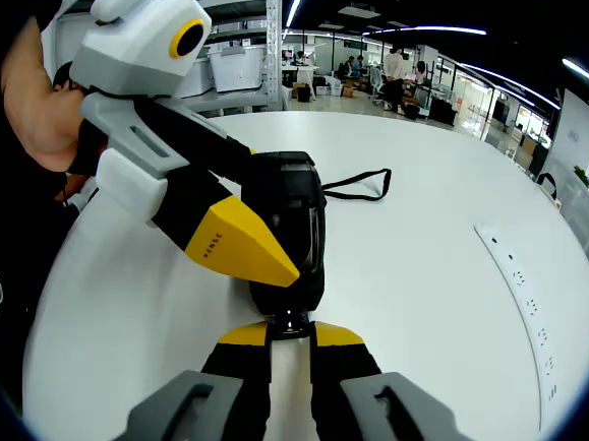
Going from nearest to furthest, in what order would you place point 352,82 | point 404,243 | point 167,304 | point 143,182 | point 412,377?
point 143,182
point 412,377
point 167,304
point 404,243
point 352,82

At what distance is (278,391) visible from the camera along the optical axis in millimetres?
97

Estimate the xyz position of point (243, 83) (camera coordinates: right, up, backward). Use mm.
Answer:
(-278, 755, -990)

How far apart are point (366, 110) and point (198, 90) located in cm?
320.9

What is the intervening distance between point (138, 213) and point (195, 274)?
0.103m

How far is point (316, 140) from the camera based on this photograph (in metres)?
0.357

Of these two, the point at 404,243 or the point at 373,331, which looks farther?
the point at 404,243

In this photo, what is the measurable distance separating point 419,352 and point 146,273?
22.4 cm

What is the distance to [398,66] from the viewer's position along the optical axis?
119.06 inches

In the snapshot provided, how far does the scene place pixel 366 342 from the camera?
0.120 metres

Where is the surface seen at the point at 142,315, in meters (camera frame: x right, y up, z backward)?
(-0.117, -0.073, -0.124)

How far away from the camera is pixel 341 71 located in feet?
14.830

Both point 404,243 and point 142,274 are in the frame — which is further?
point 404,243

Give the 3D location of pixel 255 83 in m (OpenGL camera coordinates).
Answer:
(-0.210, 0.751, -0.996)

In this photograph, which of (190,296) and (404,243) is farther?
(404,243)

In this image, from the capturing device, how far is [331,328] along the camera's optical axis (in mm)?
94

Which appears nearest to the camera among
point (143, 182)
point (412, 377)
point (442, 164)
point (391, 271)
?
point (143, 182)

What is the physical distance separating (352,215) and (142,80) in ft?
0.679

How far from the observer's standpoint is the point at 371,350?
11.6 centimetres

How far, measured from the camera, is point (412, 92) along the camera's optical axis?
348.0cm

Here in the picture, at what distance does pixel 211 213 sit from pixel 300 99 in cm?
422.1

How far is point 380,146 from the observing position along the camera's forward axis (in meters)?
0.352

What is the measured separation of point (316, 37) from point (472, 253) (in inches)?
251.81
